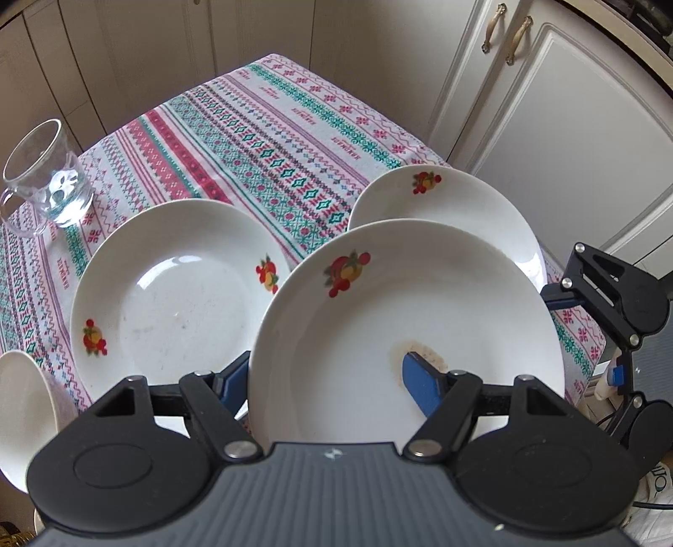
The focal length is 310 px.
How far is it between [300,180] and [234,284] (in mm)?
119

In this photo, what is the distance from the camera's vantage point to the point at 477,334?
161 millimetres

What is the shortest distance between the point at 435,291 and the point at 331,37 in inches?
40.97

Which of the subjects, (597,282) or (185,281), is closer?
(597,282)

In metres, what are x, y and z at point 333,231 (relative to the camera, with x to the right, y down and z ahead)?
(0.000, -0.044, 0.264)

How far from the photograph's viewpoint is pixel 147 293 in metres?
0.225

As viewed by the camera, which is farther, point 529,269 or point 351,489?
point 529,269

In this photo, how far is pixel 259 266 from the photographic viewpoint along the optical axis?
0.743ft

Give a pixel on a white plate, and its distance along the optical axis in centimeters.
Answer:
[421,303], 16.3 centimeters

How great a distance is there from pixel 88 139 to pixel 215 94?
603 mm

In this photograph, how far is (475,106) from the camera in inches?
25.39

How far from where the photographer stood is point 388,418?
0.470ft

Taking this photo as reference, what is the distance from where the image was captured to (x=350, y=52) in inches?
31.80

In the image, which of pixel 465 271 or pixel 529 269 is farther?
pixel 529 269

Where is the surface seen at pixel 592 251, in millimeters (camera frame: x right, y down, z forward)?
(171, -21, 153)

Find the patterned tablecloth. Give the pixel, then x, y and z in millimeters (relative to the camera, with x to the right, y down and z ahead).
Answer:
[261, 139], at (-76, -153, 302)

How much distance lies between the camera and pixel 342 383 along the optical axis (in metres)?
0.147

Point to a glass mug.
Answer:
(49, 177)

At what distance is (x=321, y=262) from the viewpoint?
0.484 ft

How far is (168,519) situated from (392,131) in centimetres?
37.1
